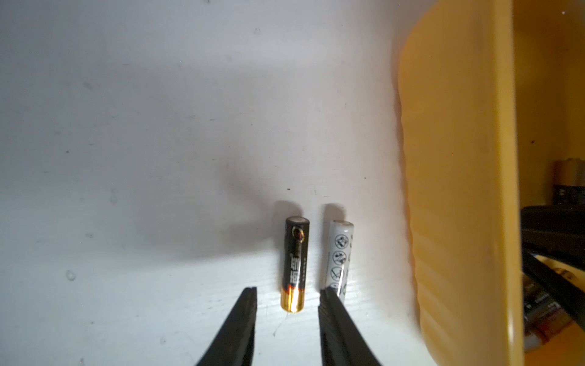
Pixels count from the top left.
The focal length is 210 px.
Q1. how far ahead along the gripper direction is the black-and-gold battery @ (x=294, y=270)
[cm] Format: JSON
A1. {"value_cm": 1.9}

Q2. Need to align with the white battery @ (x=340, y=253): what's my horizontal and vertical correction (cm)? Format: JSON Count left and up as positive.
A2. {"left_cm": -2.9, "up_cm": 0.0}

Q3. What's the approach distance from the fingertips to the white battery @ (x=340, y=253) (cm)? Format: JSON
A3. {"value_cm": 2.4}

